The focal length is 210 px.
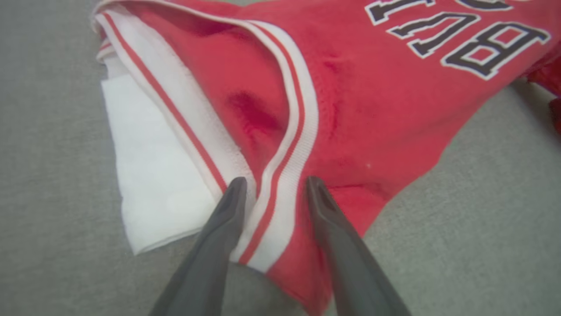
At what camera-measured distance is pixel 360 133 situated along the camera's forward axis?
110 millimetres

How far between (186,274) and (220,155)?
6.1cm

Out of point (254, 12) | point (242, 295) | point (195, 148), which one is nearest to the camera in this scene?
point (242, 295)

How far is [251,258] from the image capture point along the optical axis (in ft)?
0.317

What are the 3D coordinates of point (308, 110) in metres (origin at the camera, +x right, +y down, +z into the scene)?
(0.014, -0.027, 0.107)

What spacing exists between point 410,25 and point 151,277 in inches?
7.68

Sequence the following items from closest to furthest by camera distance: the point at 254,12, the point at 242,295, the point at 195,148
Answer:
1. the point at 242,295
2. the point at 195,148
3. the point at 254,12

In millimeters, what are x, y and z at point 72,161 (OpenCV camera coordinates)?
(-93, -2, 93)

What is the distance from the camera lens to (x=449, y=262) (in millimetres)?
118

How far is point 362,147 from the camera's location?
109 mm

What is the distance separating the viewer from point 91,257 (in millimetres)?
81

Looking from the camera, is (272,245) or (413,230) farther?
(413,230)

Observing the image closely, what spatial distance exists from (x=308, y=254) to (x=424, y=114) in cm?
9.5

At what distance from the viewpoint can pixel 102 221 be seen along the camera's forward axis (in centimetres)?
8.6

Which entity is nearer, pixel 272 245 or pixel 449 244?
pixel 272 245

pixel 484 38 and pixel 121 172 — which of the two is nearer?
pixel 121 172

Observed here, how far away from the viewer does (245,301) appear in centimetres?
8.8

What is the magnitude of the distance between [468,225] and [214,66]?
178 millimetres

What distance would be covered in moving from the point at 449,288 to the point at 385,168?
0.245ft

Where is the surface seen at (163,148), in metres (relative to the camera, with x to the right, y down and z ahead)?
(-0.059, -0.009, 0.108)

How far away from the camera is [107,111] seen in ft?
0.348

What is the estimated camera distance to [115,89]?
0.114 m

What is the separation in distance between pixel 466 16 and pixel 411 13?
3.8 cm
